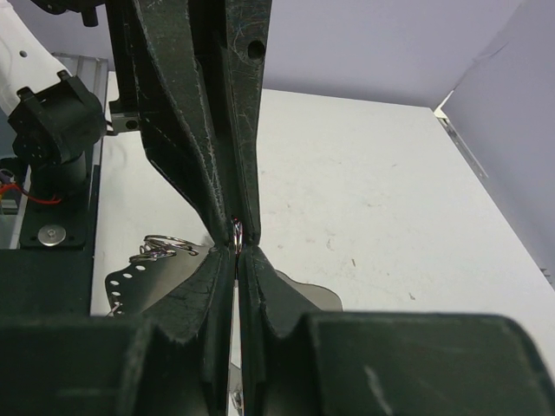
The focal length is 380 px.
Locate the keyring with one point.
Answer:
[238, 230]

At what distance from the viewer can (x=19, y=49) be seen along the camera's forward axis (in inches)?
13.50

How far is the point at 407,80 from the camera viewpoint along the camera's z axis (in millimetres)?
847

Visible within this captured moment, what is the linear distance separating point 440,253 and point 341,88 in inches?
16.06

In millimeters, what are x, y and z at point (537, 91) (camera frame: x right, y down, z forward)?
(473, -214, 726)

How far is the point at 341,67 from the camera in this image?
2.555 ft

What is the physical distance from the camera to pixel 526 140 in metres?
0.746

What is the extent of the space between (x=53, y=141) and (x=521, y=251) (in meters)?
0.741

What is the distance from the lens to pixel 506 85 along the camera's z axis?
783 mm

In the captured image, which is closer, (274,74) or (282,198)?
(282,198)

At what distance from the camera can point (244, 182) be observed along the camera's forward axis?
0.497ft

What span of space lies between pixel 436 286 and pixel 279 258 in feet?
0.798

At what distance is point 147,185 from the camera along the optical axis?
512 millimetres

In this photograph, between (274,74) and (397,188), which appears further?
(274,74)

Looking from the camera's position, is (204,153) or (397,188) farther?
(397,188)

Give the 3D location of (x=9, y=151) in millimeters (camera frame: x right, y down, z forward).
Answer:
(-359, -76, 469)

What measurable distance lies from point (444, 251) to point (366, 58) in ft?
1.351

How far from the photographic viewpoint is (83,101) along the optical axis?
1.232 feet
